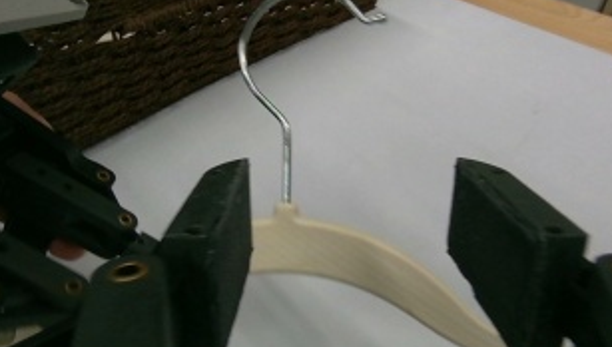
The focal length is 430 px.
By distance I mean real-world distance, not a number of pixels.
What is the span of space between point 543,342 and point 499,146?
0.21 metres

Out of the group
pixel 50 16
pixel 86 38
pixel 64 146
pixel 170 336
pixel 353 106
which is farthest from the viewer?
pixel 353 106

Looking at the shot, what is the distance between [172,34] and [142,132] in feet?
0.24

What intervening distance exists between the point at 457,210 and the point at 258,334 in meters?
0.14

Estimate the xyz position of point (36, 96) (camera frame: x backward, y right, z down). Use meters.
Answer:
(-0.260, -0.161, -0.046)

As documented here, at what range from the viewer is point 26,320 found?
3.75 inches

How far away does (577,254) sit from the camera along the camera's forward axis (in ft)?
0.23

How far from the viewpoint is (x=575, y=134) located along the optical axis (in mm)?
269

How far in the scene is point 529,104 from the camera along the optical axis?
0.959ft

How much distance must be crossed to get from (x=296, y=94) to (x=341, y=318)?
0.18 m

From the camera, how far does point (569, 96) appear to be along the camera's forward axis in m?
0.29

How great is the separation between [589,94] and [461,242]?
0.26m

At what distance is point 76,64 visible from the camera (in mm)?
265

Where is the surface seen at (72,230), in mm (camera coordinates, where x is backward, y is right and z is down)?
(-158, -84, 20)

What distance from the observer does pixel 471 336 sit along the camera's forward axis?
0.15 meters

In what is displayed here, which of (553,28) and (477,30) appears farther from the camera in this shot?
(553,28)

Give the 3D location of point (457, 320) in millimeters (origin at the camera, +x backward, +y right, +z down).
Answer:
(-147, 52, 50)

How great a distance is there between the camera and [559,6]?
411 mm

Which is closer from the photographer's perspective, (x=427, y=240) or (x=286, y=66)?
(x=427, y=240)

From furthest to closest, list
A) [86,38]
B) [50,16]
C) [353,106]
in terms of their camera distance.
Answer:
[353,106], [86,38], [50,16]

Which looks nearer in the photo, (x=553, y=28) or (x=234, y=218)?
(x=234, y=218)

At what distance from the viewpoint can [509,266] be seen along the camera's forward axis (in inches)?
3.05

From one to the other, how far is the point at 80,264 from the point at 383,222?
0.17 metres
